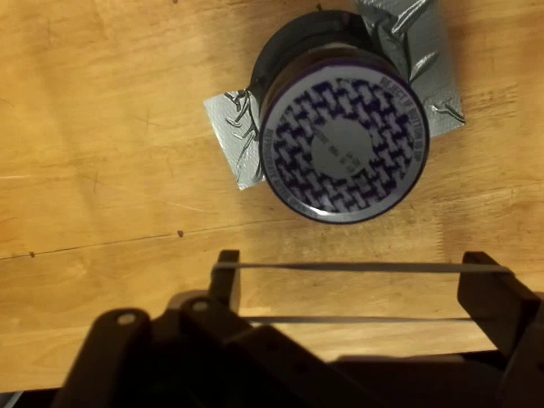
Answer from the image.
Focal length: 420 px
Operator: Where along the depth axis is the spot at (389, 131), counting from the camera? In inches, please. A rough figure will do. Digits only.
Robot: 6
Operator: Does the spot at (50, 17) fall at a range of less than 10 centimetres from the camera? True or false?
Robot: False.
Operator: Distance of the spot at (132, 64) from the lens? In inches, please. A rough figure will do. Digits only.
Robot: 11
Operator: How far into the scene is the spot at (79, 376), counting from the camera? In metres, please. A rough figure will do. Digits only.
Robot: 0.08
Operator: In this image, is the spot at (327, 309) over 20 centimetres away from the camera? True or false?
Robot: True.
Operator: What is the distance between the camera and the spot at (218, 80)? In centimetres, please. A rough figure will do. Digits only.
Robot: 28
